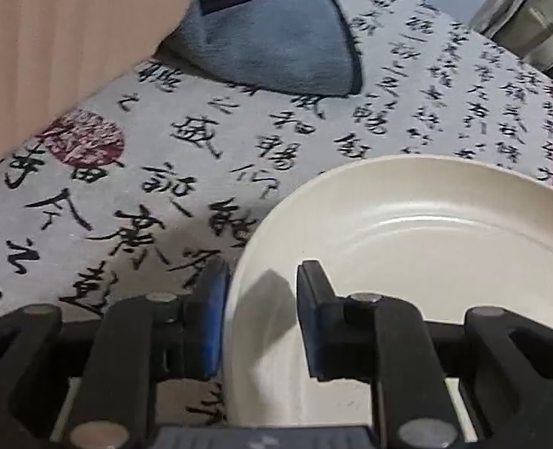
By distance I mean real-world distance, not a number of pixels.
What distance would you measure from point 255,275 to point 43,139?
0.134 m

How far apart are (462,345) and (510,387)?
26mm

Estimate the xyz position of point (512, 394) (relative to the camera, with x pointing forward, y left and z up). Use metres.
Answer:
(0.074, -0.034, -0.026)

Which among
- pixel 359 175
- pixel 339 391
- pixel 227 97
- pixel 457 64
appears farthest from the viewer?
pixel 457 64

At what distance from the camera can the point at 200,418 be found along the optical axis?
0.191m

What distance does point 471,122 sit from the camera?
1.208ft

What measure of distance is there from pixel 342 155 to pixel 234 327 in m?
0.179

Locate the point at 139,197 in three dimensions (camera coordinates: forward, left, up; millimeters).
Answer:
(238, 59, 11)

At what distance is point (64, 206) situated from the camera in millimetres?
224

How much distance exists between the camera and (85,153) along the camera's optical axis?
0.241 metres

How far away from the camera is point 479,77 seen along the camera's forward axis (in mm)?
414

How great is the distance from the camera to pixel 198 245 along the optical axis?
0.774ft

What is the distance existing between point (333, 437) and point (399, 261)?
5.76 inches

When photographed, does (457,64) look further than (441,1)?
No

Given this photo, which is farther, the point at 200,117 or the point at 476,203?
the point at 200,117

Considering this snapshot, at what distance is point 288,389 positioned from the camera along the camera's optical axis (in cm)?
15.1

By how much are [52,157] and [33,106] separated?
35 mm

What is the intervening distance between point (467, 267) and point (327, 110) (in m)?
0.144

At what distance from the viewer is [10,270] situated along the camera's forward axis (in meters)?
0.199

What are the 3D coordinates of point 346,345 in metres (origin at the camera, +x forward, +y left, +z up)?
(0.107, -0.013, -0.024)

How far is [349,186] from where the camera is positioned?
20.5 cm

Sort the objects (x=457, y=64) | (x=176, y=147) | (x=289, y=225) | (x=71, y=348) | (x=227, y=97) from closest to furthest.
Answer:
(x=71, y=348) < (x=289, y=225) < (x=176, y=147) < (x=227, y=97) < (x=457, y=64)

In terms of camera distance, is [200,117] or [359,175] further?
[200,117]
